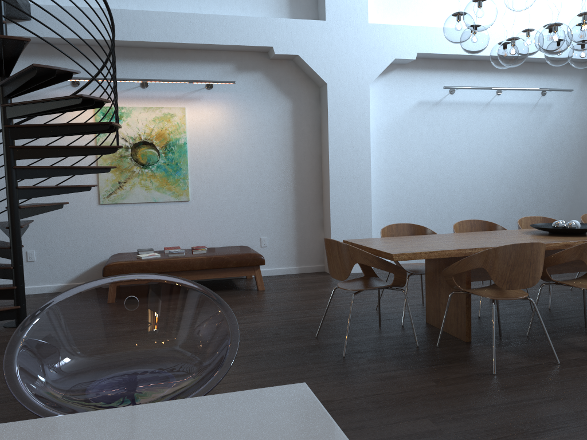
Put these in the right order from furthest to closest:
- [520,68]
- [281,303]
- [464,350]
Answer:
[520,68] > [281,303] > [464,350]

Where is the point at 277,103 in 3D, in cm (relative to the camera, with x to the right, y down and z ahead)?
(-21, -156, 683)

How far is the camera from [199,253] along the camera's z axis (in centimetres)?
602

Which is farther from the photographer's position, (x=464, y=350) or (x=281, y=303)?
(x=281, y=303)

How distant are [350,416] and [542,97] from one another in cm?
696

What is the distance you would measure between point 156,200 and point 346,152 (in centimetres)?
257

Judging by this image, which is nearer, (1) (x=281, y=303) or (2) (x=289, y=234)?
(1) (x=281, y=303)

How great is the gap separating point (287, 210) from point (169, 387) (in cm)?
579

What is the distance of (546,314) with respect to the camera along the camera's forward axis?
15.1 feet

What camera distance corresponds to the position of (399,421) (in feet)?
8.69

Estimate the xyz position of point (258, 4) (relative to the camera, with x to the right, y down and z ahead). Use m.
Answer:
(-0.46, -2.83, 6.68)

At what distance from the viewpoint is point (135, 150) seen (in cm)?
638

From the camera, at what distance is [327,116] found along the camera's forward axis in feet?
22.1

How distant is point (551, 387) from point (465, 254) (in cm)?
101

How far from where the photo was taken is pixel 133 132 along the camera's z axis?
20.9 ft

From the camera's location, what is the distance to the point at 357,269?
6.96m

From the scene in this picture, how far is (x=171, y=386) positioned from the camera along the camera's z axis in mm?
1203

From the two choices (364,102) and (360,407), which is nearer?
(360,407)

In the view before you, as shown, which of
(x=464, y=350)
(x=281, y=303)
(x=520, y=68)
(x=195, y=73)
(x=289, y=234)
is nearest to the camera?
(x=464, y=350)

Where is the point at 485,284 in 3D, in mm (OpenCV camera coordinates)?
(2252, 757, 5971)

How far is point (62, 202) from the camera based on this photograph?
5.65m

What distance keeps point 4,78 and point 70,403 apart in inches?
175

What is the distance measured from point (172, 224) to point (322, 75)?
2.75m
